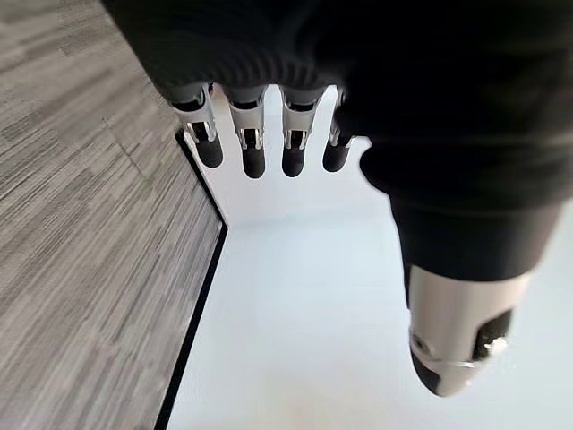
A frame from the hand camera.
1. is pixel 47,34 nearer to camera compared to pixel 326,395
Options: No | Yes
Yes
2. is pixel 59,76 nearer to camera compared to pixel 315,199
Options: Yes | No
Yes
3. is pixel 241,313 nearer to camera compared to pixel 496,329
Options: No | Yes
No
4. Work out how far pixel 183,395 is from the camera's viewpoint.
Options: 1792 mm | 1061 mm | 3026 mm | 629 mm
1061 mm
5. how far is pixel 326,395 from pixel 183,395 in real life
Options: 797 mm | 370 mm | 543 mm | 1170 mm
543 mm
